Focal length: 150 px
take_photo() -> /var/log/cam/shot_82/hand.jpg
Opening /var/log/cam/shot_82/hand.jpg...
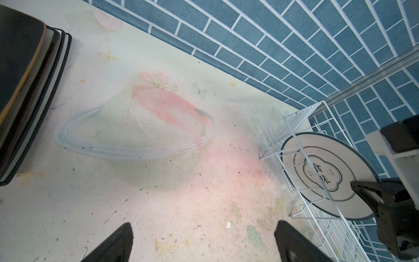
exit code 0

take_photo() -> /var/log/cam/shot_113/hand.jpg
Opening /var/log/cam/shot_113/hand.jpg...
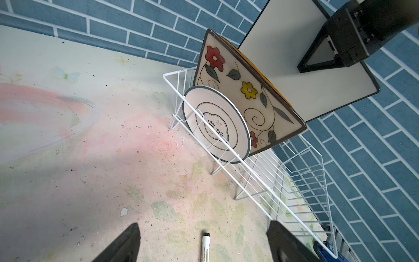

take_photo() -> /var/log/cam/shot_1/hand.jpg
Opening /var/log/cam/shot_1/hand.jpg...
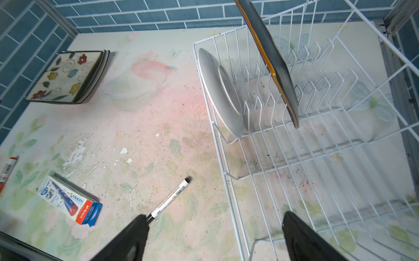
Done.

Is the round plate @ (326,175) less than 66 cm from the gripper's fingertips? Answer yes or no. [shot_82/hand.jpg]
Yes
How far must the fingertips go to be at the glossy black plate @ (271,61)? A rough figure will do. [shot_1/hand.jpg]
Around 17 cm
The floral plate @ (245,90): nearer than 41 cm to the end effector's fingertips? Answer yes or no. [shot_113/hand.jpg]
Yes
